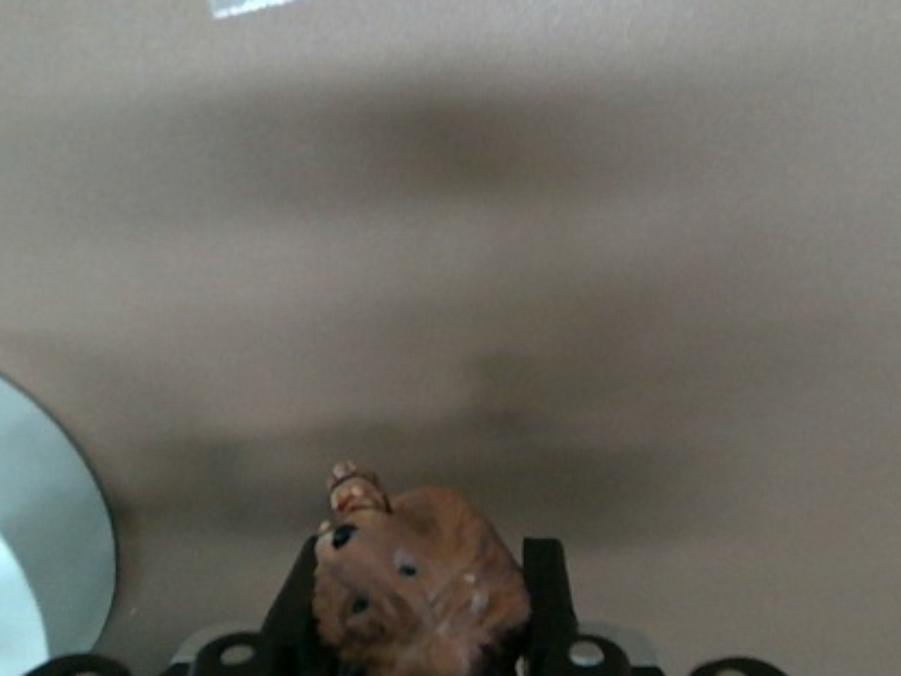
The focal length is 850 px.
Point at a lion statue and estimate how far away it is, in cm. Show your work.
Pixel: (417, 609)
Edges: (317, 623), (531, 623)
Size in pixels = 531 - 317 = 214 px
Actual size: about 3.4 cm
Distance from the camera = focal length * actual size / size in pixels = 850 * 3.4 / 214 = 13.5 cm
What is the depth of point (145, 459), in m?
0.209
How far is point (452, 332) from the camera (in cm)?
20.1
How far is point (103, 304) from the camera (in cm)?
19.7
